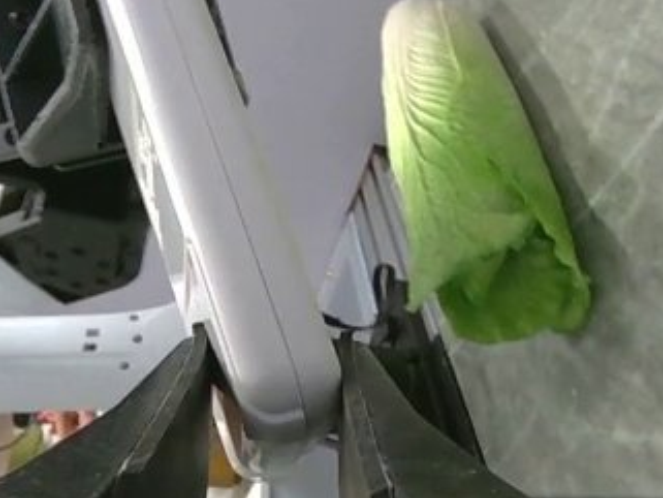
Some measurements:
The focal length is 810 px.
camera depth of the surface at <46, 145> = 21.3 cm.
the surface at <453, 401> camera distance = 49.3 cm.
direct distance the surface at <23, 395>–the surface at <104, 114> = 33.9 cm.
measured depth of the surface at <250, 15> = 69.9 cm.
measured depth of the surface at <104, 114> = 20.2 cm.
